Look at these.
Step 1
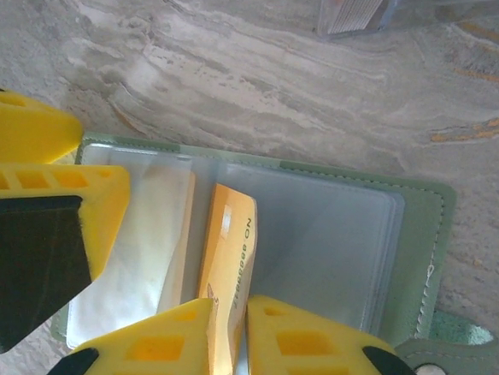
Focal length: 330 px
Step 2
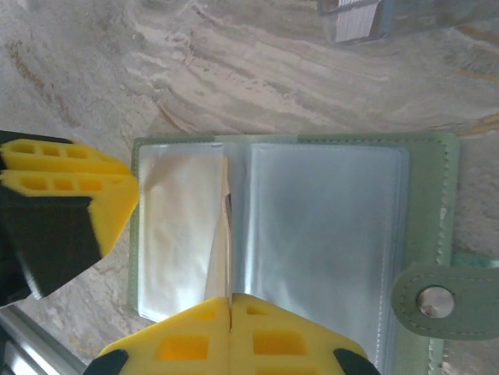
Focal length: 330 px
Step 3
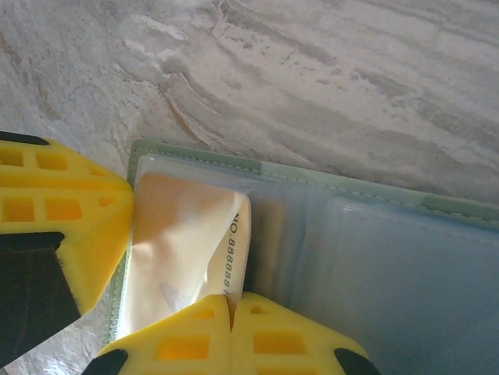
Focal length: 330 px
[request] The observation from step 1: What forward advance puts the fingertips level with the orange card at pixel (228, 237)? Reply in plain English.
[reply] 2.5 cm in the pointing direction.
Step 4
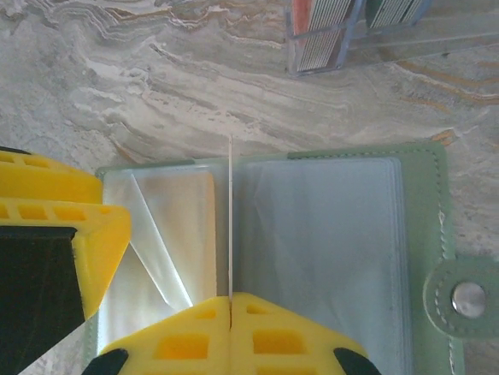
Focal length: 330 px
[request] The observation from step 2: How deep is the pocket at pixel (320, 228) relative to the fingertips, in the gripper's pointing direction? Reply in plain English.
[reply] That'd be 5.0 cm.
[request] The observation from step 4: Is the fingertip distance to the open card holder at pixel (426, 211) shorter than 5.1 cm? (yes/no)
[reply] no
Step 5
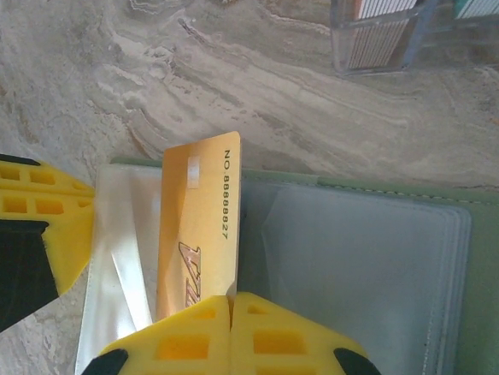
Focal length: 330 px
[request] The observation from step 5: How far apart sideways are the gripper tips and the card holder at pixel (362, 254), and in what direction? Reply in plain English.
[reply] Best guess: 4.2 cm right.
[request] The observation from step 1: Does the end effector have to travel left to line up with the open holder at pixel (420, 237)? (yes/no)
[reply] no
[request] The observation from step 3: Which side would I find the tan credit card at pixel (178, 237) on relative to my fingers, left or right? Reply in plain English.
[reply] Left!
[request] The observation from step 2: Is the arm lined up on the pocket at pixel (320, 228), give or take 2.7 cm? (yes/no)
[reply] no
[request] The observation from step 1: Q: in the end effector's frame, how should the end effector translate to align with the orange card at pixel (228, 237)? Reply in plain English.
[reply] Shift it 0.0 cm left and 0.8 cm up.
